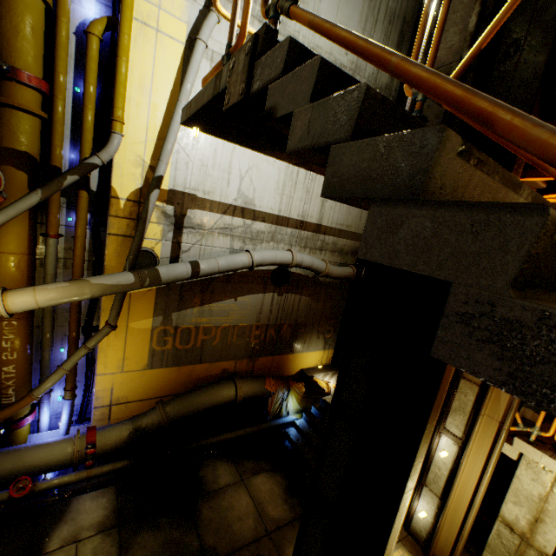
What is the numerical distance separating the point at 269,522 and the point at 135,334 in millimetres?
6020

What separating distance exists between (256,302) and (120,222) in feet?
16.3

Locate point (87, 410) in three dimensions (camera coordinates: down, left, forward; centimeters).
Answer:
(402, 578, 843)

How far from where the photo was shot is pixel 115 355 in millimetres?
8031

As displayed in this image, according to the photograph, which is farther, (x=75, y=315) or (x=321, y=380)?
(x=321, y=380)

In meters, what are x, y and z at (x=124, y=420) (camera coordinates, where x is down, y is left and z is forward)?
(4.06, 4.39, 7.95)

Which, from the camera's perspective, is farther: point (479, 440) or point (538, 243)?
point (479, 440)

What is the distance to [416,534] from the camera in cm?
706

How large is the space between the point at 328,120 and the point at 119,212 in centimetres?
733

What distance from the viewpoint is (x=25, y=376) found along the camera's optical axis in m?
6.92

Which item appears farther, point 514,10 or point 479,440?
point 479,440

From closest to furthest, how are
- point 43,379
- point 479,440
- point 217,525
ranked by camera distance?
point 479,440 < point 217,525 < point 43,379

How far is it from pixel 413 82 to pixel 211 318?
8.90m

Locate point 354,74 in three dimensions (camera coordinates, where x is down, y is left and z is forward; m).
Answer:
(-7.19, -2.71, 9.81)

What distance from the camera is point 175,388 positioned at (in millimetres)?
9297

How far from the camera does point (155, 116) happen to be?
7062mm

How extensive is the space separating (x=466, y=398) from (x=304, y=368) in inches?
268

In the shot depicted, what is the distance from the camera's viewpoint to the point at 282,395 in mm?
10344

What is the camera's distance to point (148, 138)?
23.3 feet

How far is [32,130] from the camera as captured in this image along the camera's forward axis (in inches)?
231

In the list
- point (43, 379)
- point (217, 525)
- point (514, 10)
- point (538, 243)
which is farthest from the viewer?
point (43, 379)

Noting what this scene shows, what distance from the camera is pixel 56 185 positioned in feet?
20.0

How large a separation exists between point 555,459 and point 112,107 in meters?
12.0
